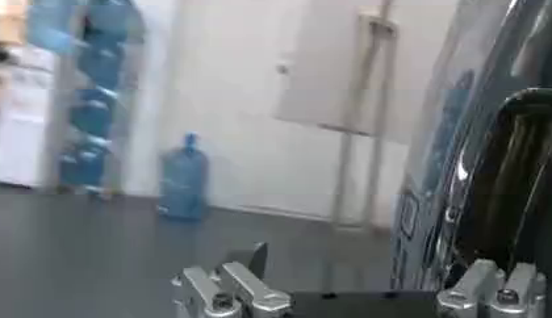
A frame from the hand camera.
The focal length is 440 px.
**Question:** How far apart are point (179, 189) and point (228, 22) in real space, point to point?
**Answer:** Estimated: 953mm.

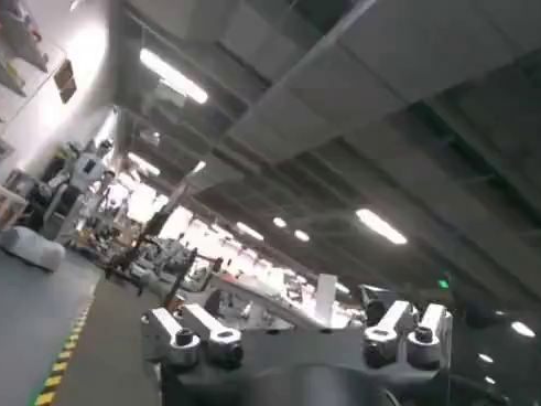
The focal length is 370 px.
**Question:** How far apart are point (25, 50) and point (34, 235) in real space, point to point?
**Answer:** Estimated: 2315mm.

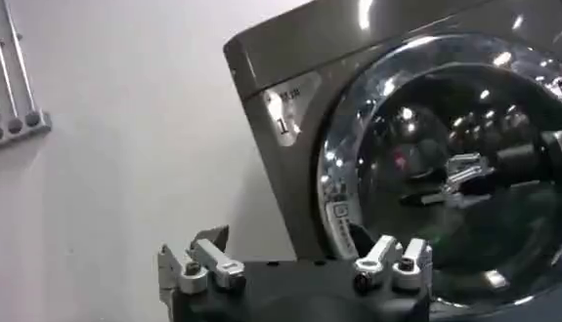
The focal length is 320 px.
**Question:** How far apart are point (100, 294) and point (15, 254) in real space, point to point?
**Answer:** Estimated: 462mm.

